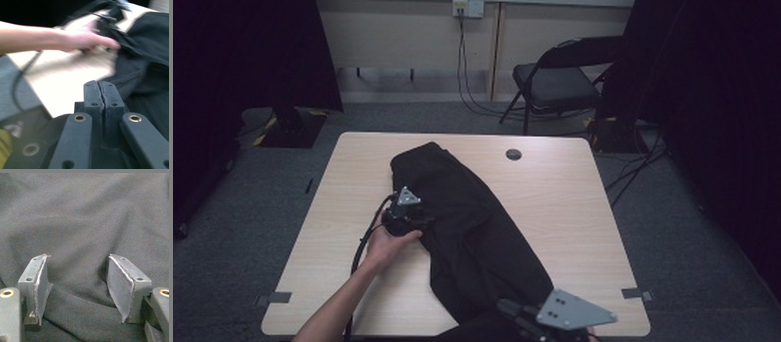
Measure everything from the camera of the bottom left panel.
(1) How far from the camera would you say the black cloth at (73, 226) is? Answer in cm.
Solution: 16 cm
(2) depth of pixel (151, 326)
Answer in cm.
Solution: 7 cm
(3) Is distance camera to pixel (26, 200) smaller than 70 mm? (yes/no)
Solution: No
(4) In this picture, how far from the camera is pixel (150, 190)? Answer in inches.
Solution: 8 in
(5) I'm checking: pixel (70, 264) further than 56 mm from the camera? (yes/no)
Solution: Yes
